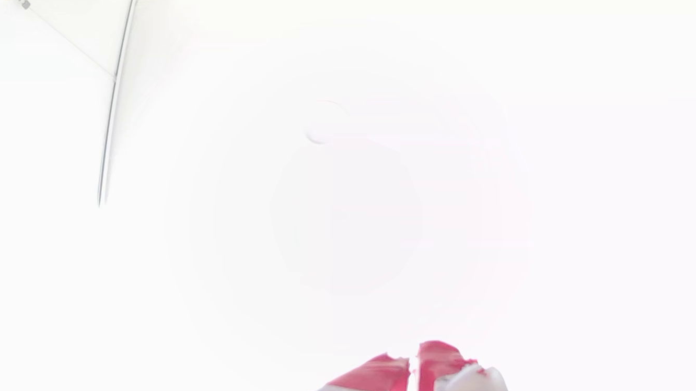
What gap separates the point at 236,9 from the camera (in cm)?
25.3

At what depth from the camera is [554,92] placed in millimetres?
234

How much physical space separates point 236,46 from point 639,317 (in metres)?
0.19

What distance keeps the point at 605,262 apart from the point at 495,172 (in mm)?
53

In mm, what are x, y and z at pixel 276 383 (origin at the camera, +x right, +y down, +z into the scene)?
(-26, 68, 225)

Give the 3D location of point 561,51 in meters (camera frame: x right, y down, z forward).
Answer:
(0.084, -0.058, 0.237)

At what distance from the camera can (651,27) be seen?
0.23 metres

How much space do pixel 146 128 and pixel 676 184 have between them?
21.2cm

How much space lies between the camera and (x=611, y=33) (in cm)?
23.6

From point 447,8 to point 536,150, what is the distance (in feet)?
0.22

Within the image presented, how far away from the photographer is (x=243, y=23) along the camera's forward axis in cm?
25.2

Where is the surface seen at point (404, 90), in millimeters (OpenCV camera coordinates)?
(21, -40, 239)

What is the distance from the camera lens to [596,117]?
230mm

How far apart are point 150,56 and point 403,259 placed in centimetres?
13.4

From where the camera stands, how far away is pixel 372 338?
22.3cm

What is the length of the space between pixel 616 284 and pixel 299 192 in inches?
4.82

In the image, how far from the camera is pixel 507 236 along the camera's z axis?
22.5 centimetres

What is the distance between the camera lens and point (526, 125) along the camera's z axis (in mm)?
233
